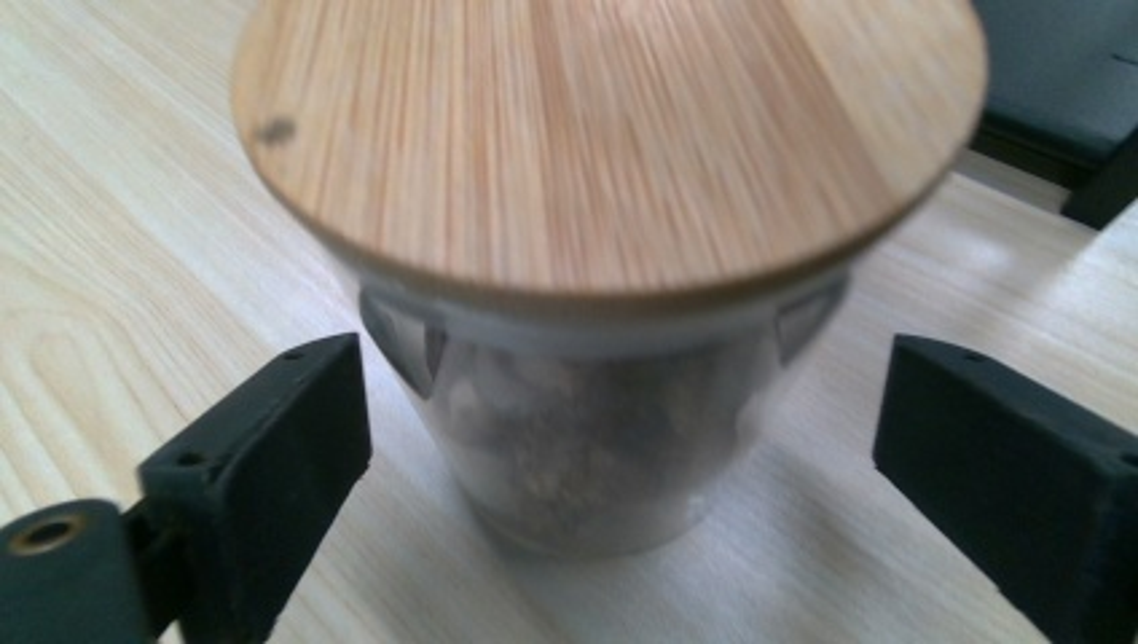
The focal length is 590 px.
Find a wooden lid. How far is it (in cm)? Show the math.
Location: (650, 154)
Edges: (250, 154), (954, 154)
Span in the image = 954 − 250 = 704 px
Actual span ≈ 5.3 cm
Distance = focal length × actual span / span in the image = 590 × 5.3 / 704 = 4.4 cm
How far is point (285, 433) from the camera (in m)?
0.07
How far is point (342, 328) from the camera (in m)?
0.14
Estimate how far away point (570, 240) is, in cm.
3.9
